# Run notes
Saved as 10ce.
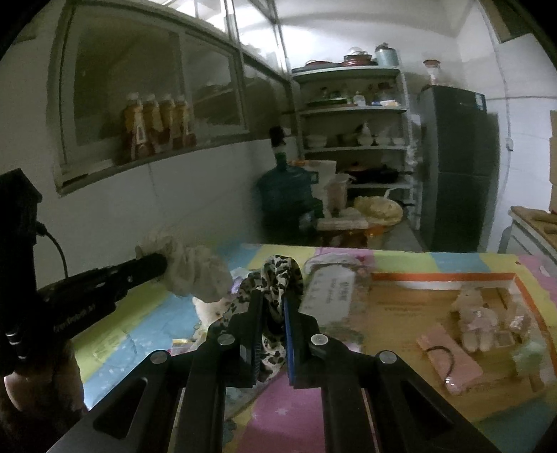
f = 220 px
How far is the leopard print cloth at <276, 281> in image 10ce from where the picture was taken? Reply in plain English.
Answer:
I'd say 13.2 cm.
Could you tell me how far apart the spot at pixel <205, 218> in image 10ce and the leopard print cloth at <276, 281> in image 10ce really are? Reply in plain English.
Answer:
Estimated: 62.6 cm.
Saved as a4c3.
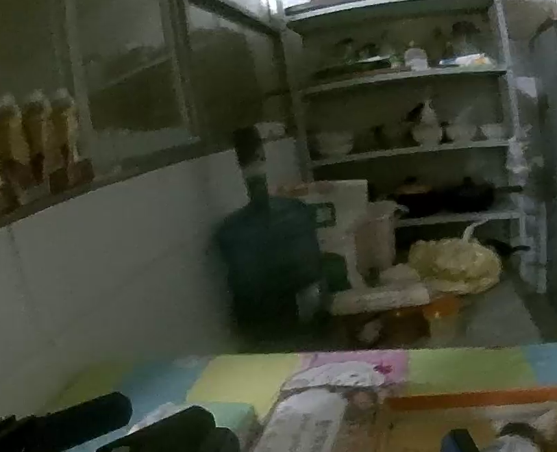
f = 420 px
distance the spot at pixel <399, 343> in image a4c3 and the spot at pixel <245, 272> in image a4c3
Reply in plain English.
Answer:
The distance is about 44.0 cm.
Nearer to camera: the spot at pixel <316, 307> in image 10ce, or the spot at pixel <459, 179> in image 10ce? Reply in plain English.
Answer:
That would be the spot at pixel <316, 307> in image 10ce.
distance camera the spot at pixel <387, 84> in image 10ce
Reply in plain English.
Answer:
Estimated at 158.6 cm.
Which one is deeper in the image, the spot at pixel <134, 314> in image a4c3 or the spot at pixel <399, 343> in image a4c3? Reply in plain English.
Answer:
The spot at pixel <399, 343> in image a4c3 is further.
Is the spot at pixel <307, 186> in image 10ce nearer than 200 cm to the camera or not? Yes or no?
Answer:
yes
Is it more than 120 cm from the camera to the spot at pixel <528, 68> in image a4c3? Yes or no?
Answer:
yes
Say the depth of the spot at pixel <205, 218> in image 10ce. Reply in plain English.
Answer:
Maybe 70.6 cm.
